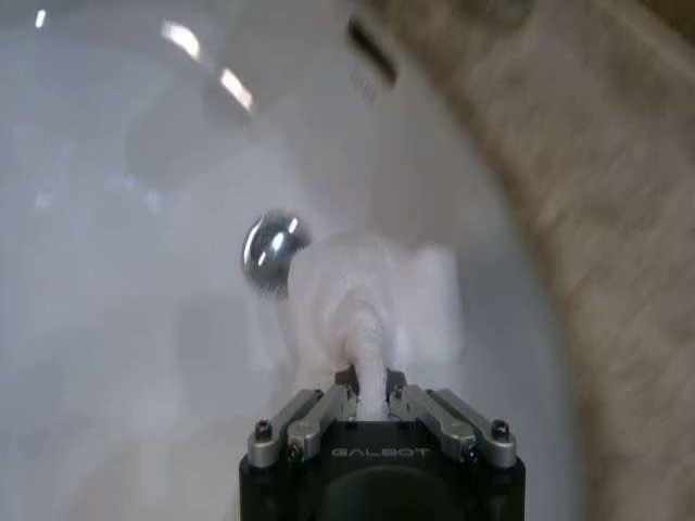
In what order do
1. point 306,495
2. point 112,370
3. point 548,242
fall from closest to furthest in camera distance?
point 306,495 < point 548,242 < point 112,370

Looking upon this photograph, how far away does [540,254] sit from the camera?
0.625 ft

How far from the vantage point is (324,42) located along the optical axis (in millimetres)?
283

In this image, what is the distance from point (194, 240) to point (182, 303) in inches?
1.77

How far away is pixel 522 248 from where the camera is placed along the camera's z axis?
0.653 ft

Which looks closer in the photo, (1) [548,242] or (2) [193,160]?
(1) [548,242]

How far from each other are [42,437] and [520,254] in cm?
36.4

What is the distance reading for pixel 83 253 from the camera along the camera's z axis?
0.313m

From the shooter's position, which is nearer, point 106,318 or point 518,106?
point 518,106

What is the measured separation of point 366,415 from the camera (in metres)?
0.172

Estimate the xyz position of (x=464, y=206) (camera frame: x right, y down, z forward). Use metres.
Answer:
(0.077, -0.029, 0.235)

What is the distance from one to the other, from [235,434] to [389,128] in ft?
0.771

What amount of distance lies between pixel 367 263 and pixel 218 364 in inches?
7.04

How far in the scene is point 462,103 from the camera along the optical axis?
0.691 ft

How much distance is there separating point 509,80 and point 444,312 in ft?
0.356

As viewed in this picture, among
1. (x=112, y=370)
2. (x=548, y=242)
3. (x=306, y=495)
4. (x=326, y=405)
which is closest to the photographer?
(x=306, y=495)

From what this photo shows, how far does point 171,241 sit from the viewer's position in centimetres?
32.5

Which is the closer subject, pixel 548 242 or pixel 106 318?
pixel 548 242

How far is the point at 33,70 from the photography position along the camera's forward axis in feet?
0.976

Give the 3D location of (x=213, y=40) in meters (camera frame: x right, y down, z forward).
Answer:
(-0.124, -0.154, 0.321)

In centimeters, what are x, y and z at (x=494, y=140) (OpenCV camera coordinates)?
(8.4, -5.4, 20.2)

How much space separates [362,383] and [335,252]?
7.1 cm

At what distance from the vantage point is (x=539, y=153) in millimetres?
194
